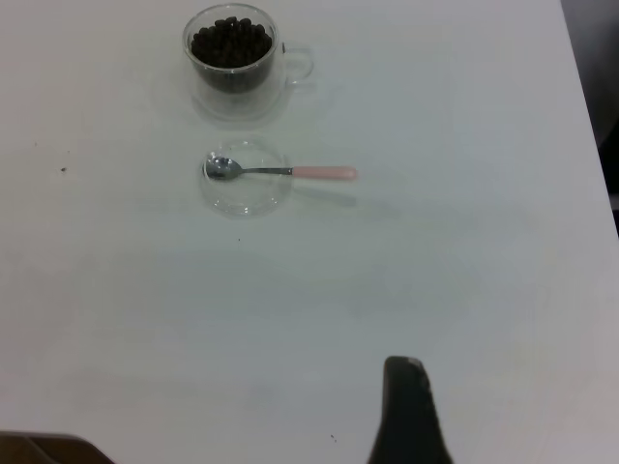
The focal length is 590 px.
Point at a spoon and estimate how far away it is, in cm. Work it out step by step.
Position in the image: (220, 168)
Endpoints: (204, 167), (355, 178)
Size in pixels = √((355 - 204)² + (178 - 167)²) = 151 px
Actual size ≈ 14.2 cm
Distance = focal length × actual size / size in pixels = 590 × 14.2 / 151 = 55.5 cm
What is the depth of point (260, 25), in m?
0.56
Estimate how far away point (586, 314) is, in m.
0.49
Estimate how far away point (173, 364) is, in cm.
46.2
